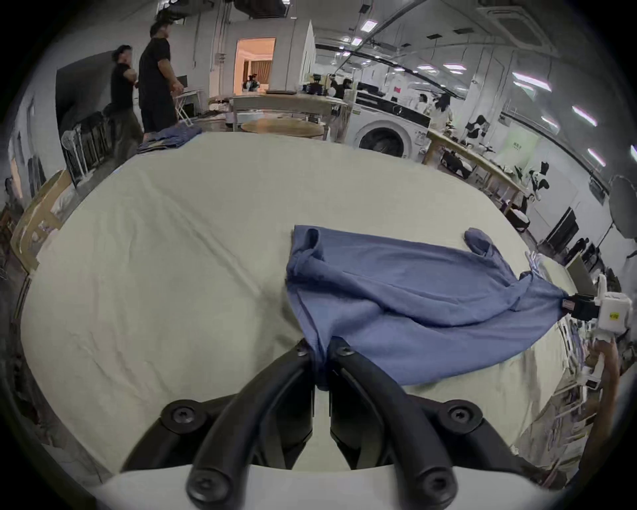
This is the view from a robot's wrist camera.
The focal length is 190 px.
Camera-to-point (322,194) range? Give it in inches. ~16.9 inches
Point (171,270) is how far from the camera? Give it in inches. ~9.0 inches
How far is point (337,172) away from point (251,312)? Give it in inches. ~18.7 inches
